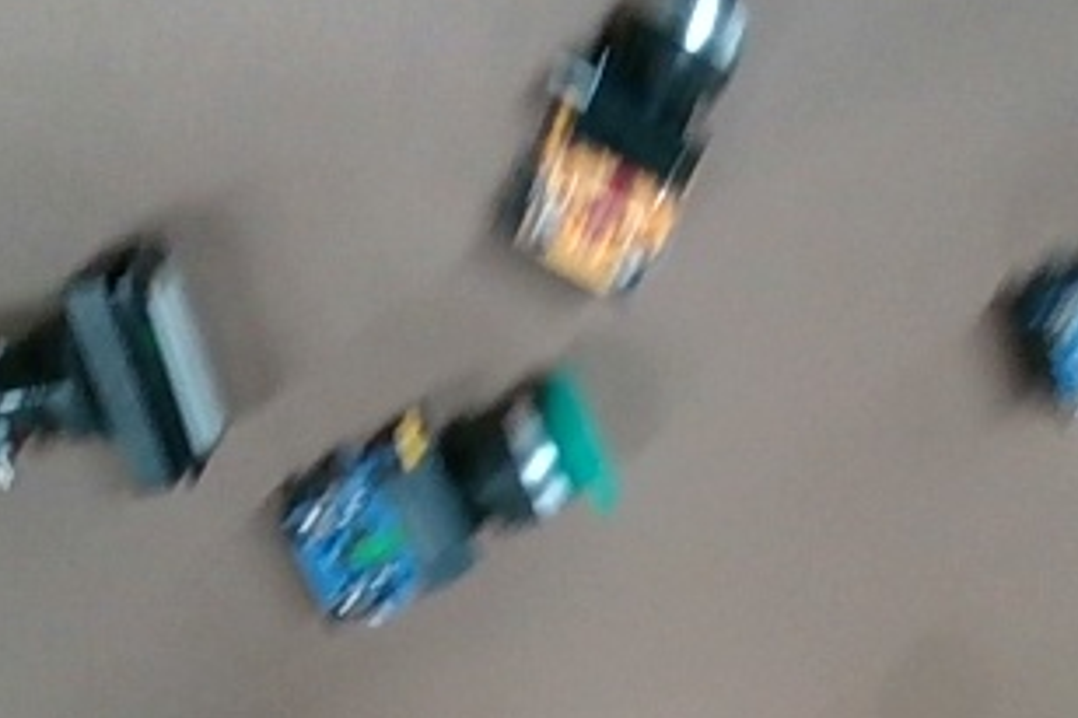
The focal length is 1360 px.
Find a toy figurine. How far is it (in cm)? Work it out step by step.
Pixel: (607, 173)
Edges: (549, 85), (700, 141)
Span in pixels = sqrt((700 - 549)**2 + (141 - 85)**2) = 161 px
Physical span ~ 3.7 cm
Depth = focal length * physical span / span in pixels = 1360 * 3.7 / 161 = 31.3 cm
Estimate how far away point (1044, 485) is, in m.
0.399
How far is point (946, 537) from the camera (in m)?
0.398
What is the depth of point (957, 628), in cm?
41.2
